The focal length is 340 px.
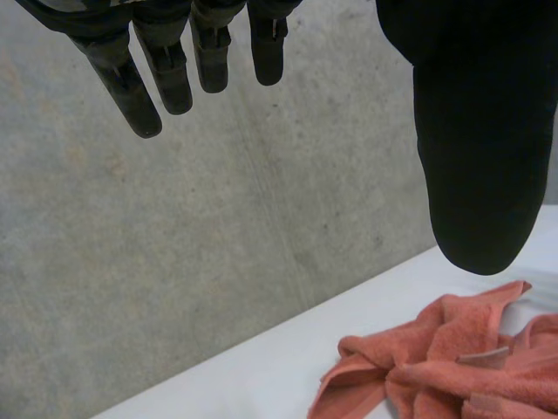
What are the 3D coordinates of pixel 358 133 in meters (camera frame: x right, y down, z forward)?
(0.176, -0.177, 0.762)

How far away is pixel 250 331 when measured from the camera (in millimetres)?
696

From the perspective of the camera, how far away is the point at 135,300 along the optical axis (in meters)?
0.62

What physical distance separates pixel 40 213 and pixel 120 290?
0.612 feet

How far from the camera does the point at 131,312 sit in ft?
2.04

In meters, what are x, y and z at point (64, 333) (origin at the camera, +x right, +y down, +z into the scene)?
(-0.375, 0.211, 0.589)

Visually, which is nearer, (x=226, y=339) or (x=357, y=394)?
(x=357, y=394)

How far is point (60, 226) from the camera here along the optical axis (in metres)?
0.58

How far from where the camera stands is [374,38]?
30.15 inches

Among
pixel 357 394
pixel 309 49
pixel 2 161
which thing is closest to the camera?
pixel 357 394

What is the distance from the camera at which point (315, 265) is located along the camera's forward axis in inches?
29.05

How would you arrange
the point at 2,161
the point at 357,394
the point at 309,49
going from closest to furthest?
the point at 357,394 → the point at 2,161 → the point at 309,49

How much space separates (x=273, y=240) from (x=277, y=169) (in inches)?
5.73

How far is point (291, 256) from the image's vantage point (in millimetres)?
720

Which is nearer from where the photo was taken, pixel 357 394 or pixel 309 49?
pixel 357 394

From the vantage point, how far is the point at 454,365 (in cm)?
33.1

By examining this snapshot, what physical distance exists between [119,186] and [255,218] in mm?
259

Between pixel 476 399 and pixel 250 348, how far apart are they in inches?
17.61

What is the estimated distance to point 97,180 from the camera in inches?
23.58

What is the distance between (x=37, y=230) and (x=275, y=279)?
1.435 feet

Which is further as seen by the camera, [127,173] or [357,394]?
[127,173]

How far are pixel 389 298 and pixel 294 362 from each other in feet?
0.77

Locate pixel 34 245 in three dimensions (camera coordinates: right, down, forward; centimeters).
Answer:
(-41.4, 5.6, 57.2)
